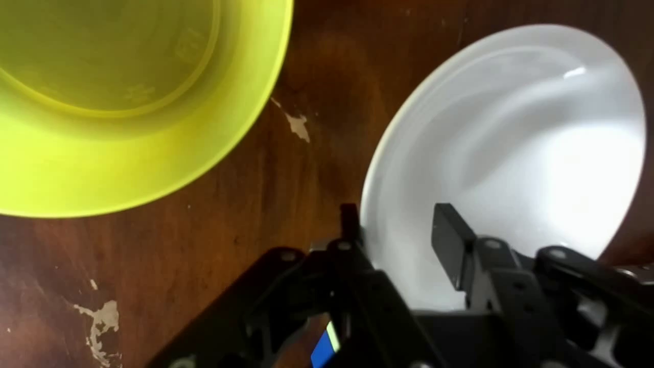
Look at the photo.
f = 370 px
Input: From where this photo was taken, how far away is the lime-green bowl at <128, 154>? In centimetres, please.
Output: Its depth is about 12.4 centimetres.
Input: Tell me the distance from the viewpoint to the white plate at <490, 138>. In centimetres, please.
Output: Depth: 16.7 centimetres.
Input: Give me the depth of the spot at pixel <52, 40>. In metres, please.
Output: I'd estimate 0.127 metres.
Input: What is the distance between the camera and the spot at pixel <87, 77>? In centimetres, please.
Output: 13.2 centimetres from the camera.
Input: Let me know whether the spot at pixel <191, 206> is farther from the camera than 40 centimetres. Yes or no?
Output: no
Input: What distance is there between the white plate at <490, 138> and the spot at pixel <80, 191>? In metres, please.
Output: Roughly 0.157 metres.
